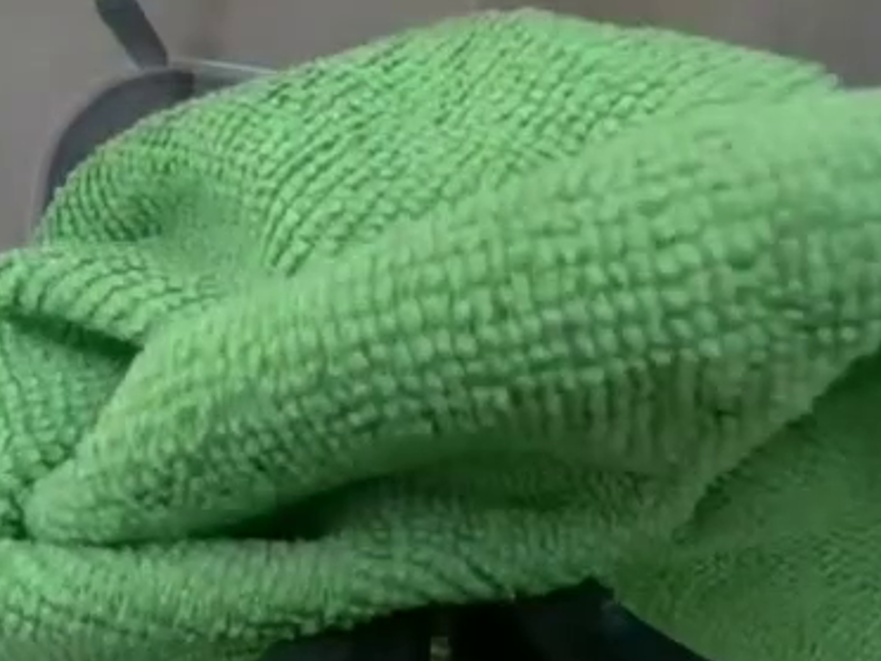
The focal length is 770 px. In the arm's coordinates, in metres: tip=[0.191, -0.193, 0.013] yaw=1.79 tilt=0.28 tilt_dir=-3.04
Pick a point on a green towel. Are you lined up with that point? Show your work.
Green towel: pixel (496, 384)
Where the gripper would land: (409, 507)
Gap right in the image: about 0.001 m
Gap up in the image: about 0.024 m
Image right, in the arm's axes = (cos(yaw), sin(yaw)) = (cos(1.79), sin(1.79)) = (-0.217, 0.976)
Image up, in the arm's axes = (-sin(yaw), cos(yaw)) = (-0.976, -0.217)
Move = gap right * image right + gap up * image up = 0.001 * (-0.217, 0.976) + 0.024 * (-0.976, -0.217) = (-0.024, -0.004) m
New position = tip + move = (0.191, -0.193) + (-0.024, -0.004) = (0.167, -0.197) m
Distance to move = sqrt((-0.024)^2 + (-0.004)^2) = 0.024 m
Lined up (within 0.02 m)? 0.024 >= 0.02, so no
